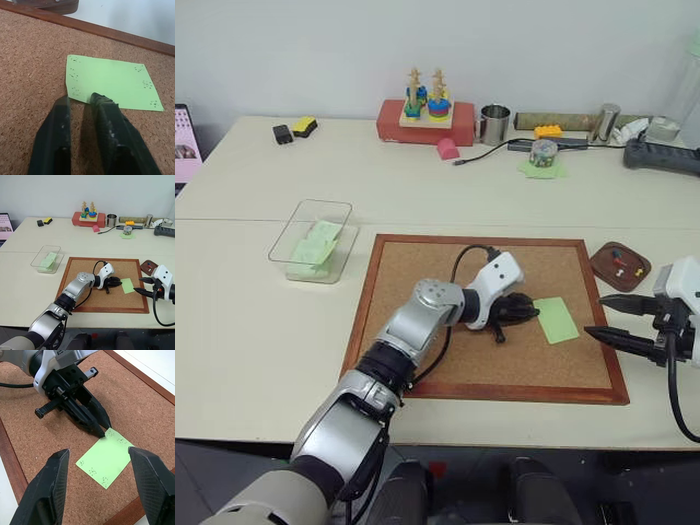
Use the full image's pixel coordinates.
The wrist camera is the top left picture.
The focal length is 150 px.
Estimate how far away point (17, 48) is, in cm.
13.5
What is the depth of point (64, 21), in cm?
16.9
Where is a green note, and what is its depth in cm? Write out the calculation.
Position in the image: (109, 85)
Endpoints: (65, 76), (155, 89)
Size in the image = √((155 − 65)² + (89 − 76)²) = 91 px
Real size ≈ 7.6 cm
Depth = focal length × real size / size in the image = 150 × 7.6 / 91 = 12.5 cm
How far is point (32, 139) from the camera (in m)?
0.088
